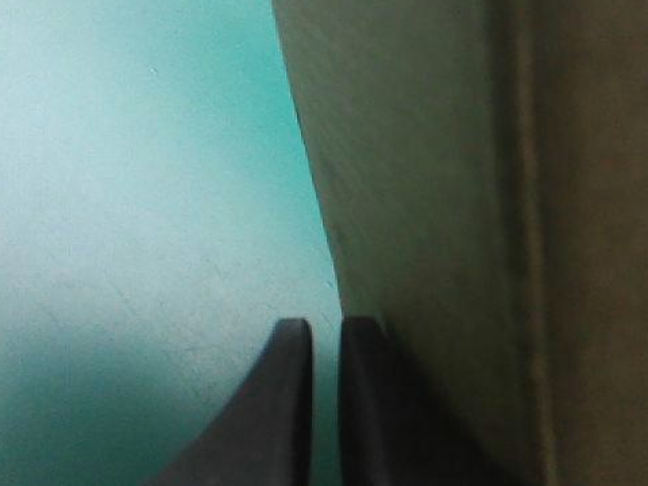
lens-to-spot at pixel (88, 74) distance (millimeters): 525
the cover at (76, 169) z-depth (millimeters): 458
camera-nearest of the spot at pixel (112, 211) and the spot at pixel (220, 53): spot at pixel (112, 211)
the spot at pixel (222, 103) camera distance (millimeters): 613
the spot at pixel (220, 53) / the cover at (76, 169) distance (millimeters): 262
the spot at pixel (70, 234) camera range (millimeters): 424
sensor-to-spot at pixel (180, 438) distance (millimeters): 386
